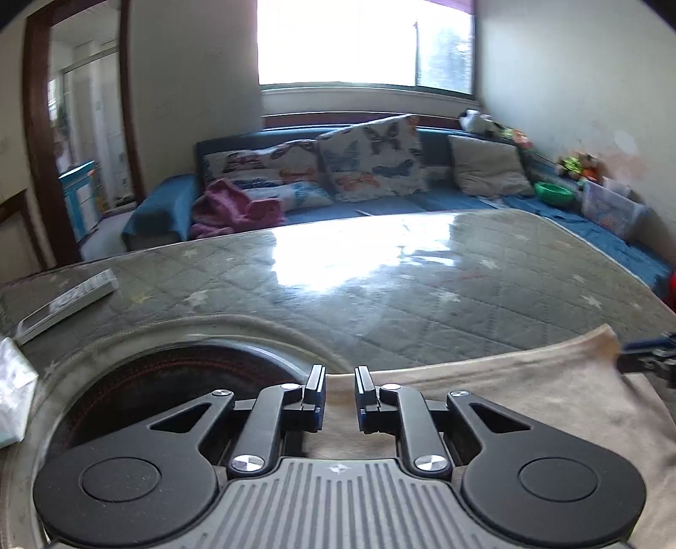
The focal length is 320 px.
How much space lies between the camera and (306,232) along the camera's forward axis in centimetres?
41.9

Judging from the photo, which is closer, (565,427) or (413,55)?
(565,427)

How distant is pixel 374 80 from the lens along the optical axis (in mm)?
2134

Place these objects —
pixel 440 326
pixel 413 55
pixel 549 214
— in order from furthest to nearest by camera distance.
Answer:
pixel 413 55, pixel 549 214, pixel 440 326

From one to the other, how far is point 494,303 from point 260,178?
4.595ft

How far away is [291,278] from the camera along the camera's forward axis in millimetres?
324

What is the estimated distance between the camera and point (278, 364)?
0.223m

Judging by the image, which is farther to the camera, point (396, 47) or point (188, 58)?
point (396, 47)

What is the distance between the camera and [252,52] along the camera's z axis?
128.8 cm

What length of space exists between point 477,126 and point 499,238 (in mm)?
1951

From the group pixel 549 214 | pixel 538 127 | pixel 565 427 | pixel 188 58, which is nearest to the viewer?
pixel 565 427

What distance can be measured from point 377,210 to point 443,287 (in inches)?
47.98

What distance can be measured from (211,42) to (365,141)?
105.4 centimetres

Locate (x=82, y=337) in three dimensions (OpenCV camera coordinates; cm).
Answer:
(-26.0, 4.2, 23.7)

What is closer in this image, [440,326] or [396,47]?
[440,326]

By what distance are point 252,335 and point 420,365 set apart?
13.7 cm

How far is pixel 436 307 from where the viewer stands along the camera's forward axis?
282mm

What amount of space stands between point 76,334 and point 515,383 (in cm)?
39.5

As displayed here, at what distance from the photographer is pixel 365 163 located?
62.82 inches

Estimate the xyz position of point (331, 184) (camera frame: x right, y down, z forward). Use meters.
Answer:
(-0.037, -0.591, 1.597)

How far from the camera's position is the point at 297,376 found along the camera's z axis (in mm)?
214

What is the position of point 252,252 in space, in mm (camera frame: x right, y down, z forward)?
(-106, -54, 373)

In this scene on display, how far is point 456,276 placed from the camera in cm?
32.6
